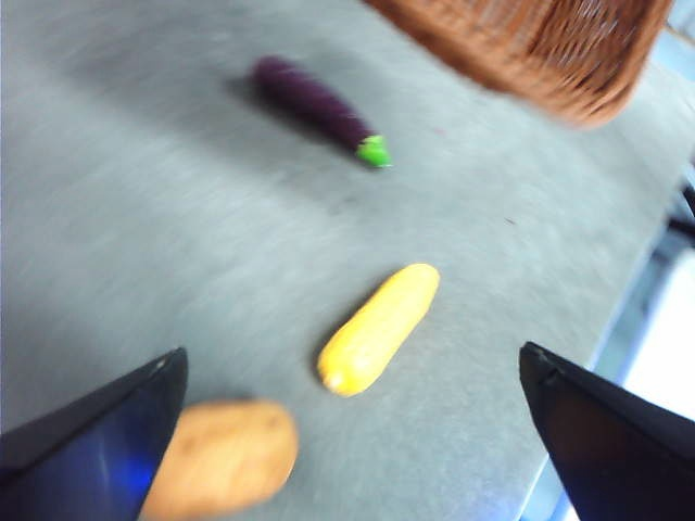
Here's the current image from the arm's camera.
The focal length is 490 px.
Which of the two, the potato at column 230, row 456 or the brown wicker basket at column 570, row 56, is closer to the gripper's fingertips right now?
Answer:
potato
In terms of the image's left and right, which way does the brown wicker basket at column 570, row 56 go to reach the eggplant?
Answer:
left
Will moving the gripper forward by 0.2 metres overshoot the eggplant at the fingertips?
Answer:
no
